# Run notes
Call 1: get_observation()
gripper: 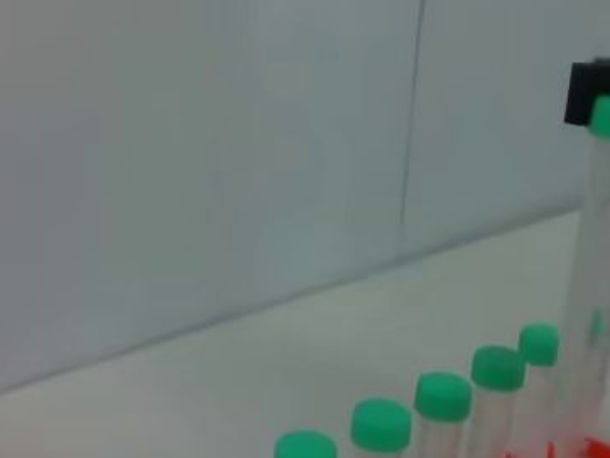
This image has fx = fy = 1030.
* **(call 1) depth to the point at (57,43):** 22 inches.
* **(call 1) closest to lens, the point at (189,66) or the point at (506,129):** The point at (189,66).
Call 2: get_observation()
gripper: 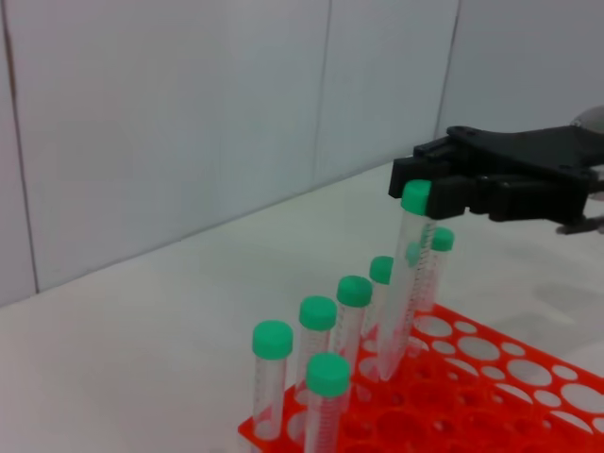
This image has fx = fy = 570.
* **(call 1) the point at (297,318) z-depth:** 29 inches.
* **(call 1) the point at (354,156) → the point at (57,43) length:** 11 inches.
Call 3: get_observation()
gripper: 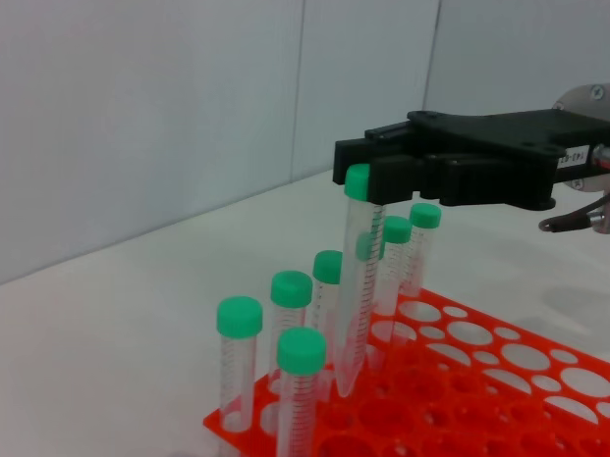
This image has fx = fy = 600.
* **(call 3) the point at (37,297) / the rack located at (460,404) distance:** 13 inches.
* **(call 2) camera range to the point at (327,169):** 32 inches.
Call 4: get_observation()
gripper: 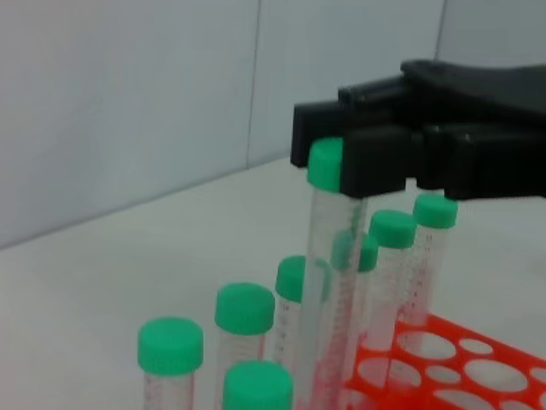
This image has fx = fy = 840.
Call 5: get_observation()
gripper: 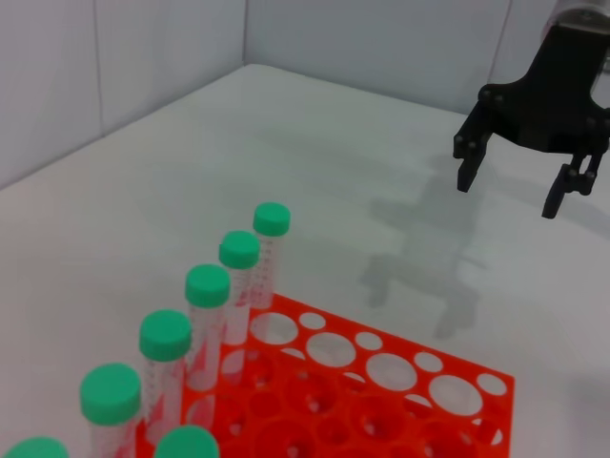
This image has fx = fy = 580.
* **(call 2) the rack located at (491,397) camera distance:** 15 inches.
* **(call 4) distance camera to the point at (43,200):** 23 inches.
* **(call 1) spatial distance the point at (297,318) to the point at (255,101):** 6 inches.
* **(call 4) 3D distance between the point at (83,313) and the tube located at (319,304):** 11 inches.
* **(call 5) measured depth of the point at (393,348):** 14 inches.
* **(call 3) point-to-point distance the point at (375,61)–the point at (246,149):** 11 inches.
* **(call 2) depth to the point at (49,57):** 18 inches.
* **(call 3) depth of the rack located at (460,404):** 13 inches.
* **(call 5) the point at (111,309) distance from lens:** 16 inches.
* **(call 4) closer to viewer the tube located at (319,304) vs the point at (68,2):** The tube located at (319,304).
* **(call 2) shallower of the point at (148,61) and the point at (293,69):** The point at (148,61).
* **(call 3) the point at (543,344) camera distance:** 15 inches.
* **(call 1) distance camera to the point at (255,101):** 27 inches.
